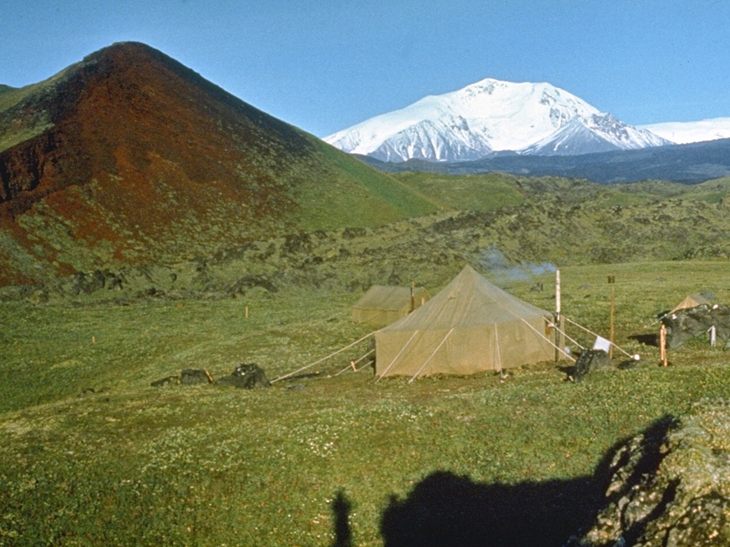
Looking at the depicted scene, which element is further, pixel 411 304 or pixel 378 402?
pixel 411 304

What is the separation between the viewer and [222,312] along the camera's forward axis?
177 ft

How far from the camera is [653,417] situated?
20.4 meters

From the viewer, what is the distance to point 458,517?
56.9 ft

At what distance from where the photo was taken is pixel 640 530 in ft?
41.3

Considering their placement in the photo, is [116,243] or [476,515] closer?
[476,515]

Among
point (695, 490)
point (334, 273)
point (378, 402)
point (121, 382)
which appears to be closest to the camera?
point (695, 490)

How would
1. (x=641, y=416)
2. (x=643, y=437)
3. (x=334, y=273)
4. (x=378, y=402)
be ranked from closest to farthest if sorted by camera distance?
1. (x=643, y=437)
2. (x=641, y=416)
3. (x=378, y=402)
4. (x=334, y=273)

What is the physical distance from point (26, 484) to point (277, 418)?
7525 millimetres

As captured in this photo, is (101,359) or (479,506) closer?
(479,506)

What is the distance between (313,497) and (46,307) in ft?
145

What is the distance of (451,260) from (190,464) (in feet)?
195

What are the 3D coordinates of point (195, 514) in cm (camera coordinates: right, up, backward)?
(-416, -592, -1775)

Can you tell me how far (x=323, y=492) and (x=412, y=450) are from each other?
9.76 feet

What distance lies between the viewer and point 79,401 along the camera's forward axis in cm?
2743

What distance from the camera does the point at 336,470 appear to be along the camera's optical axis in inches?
771

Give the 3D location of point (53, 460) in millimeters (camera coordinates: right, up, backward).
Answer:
(-8826, -5291, -20594)

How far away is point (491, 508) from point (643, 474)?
14.6ft

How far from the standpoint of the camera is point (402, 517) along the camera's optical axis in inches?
691

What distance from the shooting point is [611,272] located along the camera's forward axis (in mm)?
69339

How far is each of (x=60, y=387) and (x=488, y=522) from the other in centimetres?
2437

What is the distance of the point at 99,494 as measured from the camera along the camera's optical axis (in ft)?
60.3

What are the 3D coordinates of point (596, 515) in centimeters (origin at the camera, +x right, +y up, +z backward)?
(466, -488, -1438)
